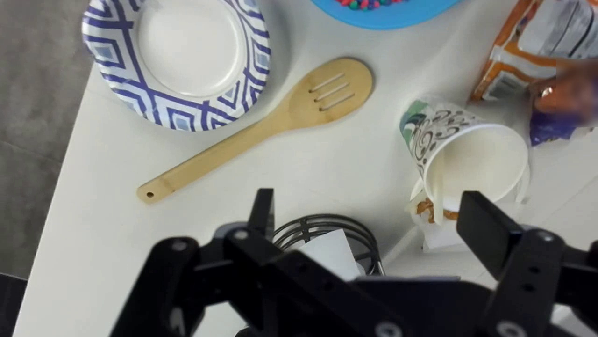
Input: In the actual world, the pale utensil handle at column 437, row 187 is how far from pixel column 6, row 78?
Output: 1.419 m.
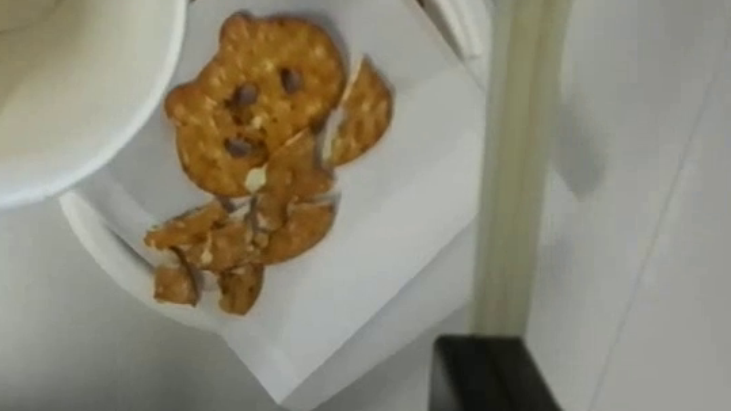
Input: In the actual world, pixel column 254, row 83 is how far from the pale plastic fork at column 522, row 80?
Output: 0.154 m.
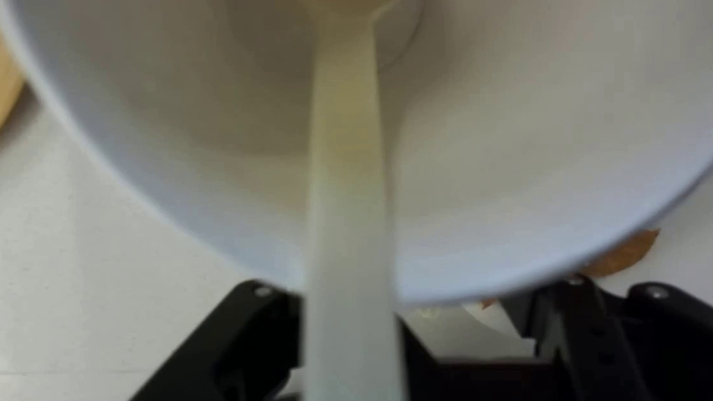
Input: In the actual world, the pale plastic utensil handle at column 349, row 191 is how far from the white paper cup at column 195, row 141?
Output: 0.021 m.
